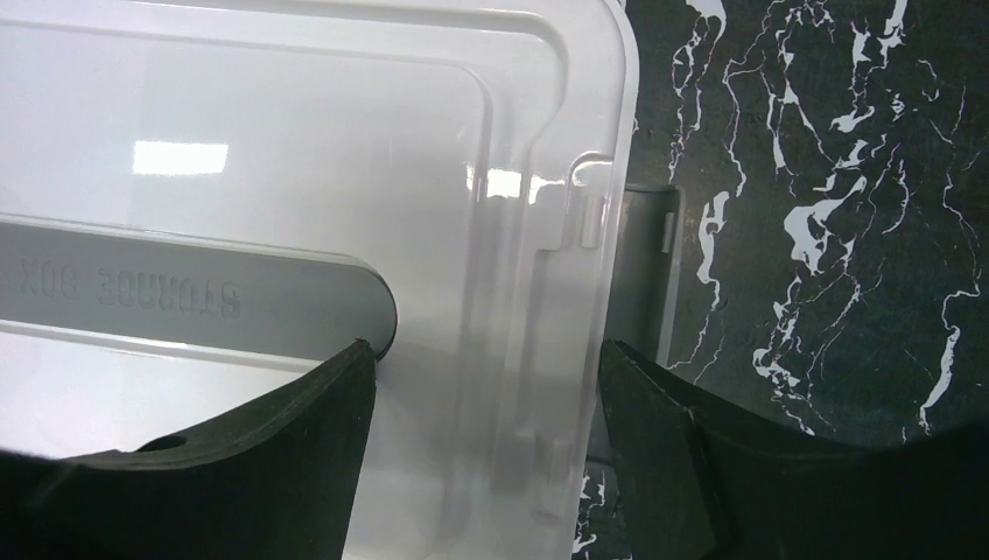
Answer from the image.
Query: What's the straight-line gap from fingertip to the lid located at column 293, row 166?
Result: Roughly 7.4 centimetres.
